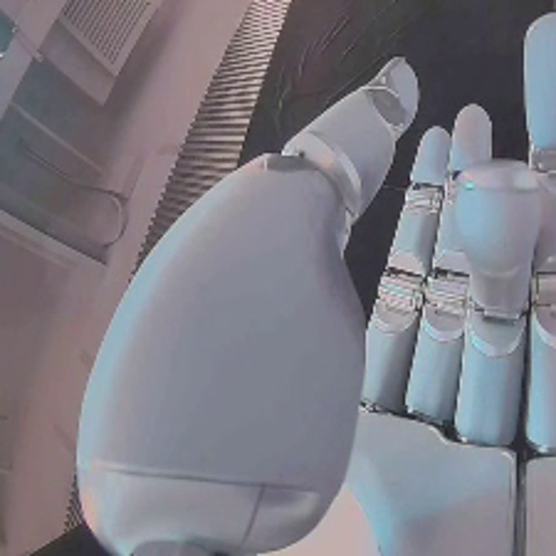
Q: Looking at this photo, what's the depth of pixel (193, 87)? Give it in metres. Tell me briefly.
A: The distance between the lens and pixel (193, 87) is 1.64 metres.
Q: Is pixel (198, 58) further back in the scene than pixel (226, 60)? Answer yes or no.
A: Yes.
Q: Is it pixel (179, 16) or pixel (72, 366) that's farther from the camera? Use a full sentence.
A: Seen from the camera, of pixel (179, 16) and pixel (72, 366) the further one is pixel (179, 16).
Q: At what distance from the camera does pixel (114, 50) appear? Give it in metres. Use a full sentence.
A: As far as I can tell, pixel (114, 50) is 1.59 metres from the camera.
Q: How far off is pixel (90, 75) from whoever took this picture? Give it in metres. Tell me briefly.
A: Pixel (90, 75) is at a depth of 1.54 metres.
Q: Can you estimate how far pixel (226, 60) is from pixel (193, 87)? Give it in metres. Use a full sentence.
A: Pixel (226, 60) lies at a distance from pixel (193, 87) of about 0.30 metres.
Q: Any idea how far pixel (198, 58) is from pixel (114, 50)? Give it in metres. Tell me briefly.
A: The straight-line distance between pixel (198, 58) and pixel (114, 50) is 0.49 metres.
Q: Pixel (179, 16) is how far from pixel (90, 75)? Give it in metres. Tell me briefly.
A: Pixel (90, 75) and pixel (179, 16) sit about 0.61 metres from each other.
